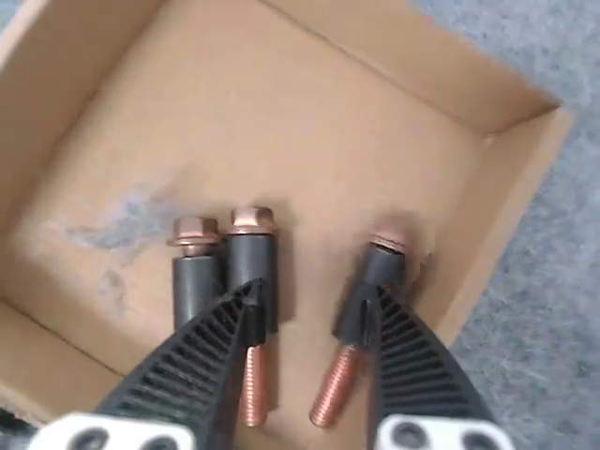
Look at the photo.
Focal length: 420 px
Operator: Edge to edge, how wide is the copper bolt at column 338, row 382 in inches?
Robot: 0.4 in
Operator: I'm curious how long the copper bolt at column 338, row 382 is.
A) 1.2 in
B) 0.7 in
Robot: A
Operator: Estimate the true distance between the cardboard box at column 338, row 112 and the copper bolt at column 338, row 382.
A) 6.4 in
B) 3.9 in
C) 10.3 in
Robot: B
